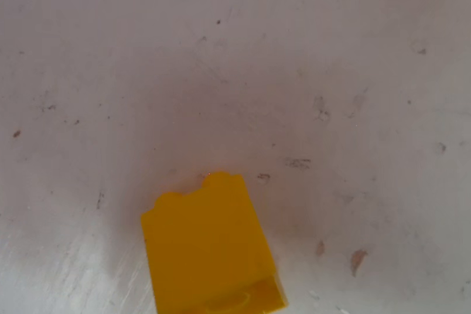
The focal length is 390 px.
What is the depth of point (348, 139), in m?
0.120
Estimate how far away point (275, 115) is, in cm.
12.0
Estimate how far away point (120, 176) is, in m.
0.125
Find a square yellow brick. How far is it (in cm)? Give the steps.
Position in the image: (217, 287)
Edge pixels: (151, 277), (263, 235)
Apparent span = √((263 − 151)² + (277 − 235)²) = 120 px
Physical span ≈ 3.1 cm
Depth = focal length × physical span ÷ apparent span = 390 × 3.1 ÷ 120 = 10.1 cm
